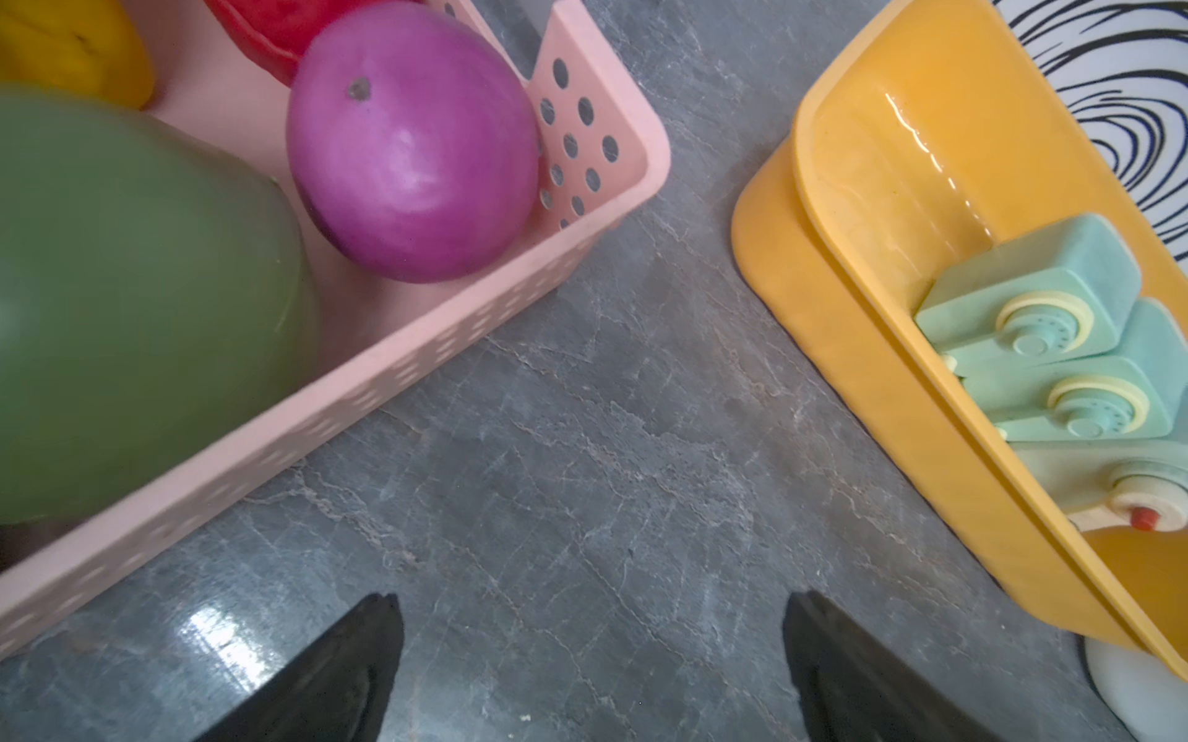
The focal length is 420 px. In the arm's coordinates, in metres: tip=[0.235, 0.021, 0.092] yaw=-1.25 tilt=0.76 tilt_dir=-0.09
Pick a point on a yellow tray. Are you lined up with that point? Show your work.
Yellow tray: at (938, 153)
Spot straight below the gripper: (516, 545)
Error right in the image ≈ 0.311 m
Error up in the image ≈ 0.252 m
Image right, in the arm's axes = (cos(yaw), sin(yaw)) = (cos(-1.25), sin(-1.25)) = (0.315, -0.949)
Image up, in the arm's axes = (-sin(yaw), cos(yaw)) = (0.949, 0.315)
Move = error right * image right + error up * image up = 0.311 * (0.315, -0.949) + 0.252 * (0.949, 0.315) = (0.337, -0.216) m
Goal = tip + move = (0.235, 0.021) + (0.337, -0.216) = (0.572, -0.195) m
Distance to move = sqrt(0.337^2 + (-0.216)^2) = 0.400 m
Lined up (within 0.02 m)? 0.400 >= 0.02, so no
